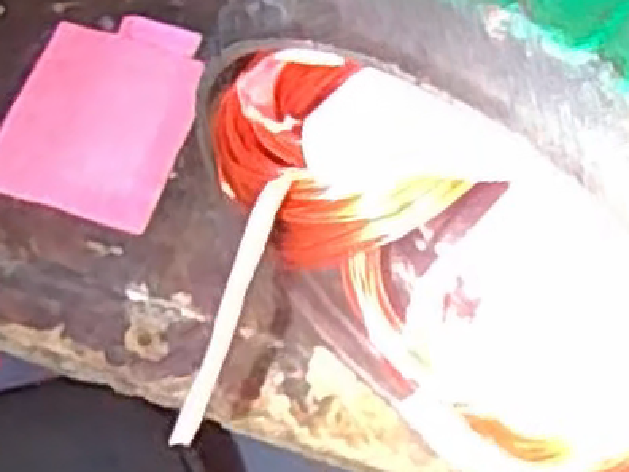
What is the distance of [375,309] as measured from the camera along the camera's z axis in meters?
0.35

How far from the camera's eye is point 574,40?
0.22 metres

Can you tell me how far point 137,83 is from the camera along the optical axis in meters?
0.44

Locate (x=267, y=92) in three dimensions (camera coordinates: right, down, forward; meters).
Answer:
(-0.011, -0.034, 0.286)

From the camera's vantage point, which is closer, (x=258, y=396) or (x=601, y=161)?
(x=601, y=161)

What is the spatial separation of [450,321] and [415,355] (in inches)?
1.04

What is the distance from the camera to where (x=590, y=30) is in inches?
8.69

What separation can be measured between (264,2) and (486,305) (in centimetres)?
13.8

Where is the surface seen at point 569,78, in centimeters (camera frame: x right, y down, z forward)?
(4.7, -2.9, 21.9)

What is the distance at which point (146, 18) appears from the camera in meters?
0.45

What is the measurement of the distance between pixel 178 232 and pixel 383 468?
0.348 feet

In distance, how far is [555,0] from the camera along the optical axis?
223mm

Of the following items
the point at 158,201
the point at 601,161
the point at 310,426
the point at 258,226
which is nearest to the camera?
the point at 601,161

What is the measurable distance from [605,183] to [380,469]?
7.11 inches

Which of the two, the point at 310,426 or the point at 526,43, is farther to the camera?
the point at 310,426

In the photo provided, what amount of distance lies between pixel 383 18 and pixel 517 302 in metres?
0.14

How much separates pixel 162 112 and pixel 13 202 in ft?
0.20

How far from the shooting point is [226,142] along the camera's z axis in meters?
0.29

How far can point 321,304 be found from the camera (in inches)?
14.51

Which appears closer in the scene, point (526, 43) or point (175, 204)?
point (526, 43)

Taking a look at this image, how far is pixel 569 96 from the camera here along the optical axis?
220mm

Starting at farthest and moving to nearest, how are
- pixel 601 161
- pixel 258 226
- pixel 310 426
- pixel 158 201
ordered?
pixel 158 201 > pixel 310 426 > pixel 258 226 > pixel 601 161

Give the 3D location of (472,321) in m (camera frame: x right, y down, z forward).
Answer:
(0.047, 0.026, 0.361)
